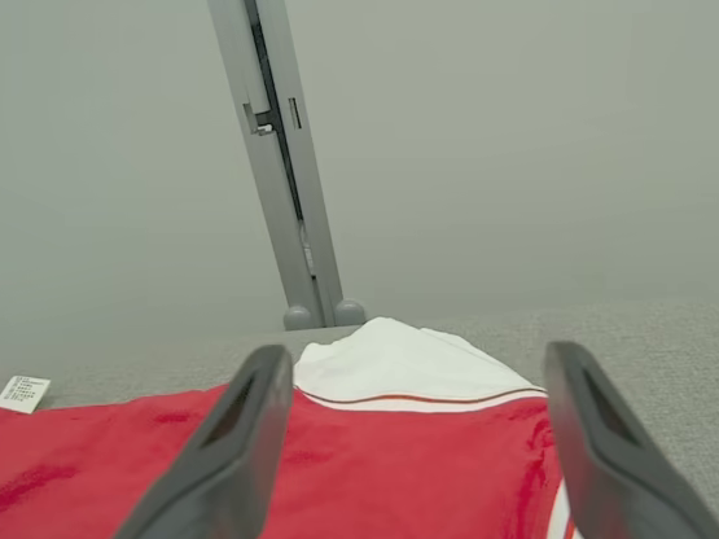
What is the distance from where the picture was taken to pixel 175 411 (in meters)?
0.362

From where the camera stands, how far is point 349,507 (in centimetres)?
28.5

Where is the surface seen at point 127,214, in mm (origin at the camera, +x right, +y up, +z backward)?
(-296, 69, -838)

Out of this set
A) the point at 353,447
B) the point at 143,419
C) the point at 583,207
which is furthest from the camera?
the point at 583,207

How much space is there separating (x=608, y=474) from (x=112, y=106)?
2.655ft

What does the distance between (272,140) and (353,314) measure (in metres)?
0.242

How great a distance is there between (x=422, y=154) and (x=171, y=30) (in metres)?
0.315

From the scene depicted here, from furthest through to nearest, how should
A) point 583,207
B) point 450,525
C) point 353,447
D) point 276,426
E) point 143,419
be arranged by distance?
1. point 583,207
2. point 143,419
3. point 353,447
4. point 450,525
5. point 276,426

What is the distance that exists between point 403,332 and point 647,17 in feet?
1.592

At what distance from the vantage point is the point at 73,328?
0.915m

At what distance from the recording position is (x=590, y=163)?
0.732 meters

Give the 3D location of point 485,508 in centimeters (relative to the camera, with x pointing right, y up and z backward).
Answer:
(5.4, -10.3, -26.5)

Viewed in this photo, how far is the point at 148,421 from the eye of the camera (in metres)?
0.367

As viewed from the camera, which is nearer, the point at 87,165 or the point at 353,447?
the point at 353,447

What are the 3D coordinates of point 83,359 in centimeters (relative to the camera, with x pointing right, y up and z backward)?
(-21.9, -7.3, -51.4)

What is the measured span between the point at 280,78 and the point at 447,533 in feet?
1.980

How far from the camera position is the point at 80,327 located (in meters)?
0.914

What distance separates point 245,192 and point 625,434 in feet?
2.465

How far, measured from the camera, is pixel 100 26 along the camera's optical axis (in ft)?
2.473

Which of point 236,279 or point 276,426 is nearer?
point 276,426

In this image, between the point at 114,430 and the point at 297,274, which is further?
the point at 297,274

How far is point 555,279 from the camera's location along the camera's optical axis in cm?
79.1

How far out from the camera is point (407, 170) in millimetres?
766
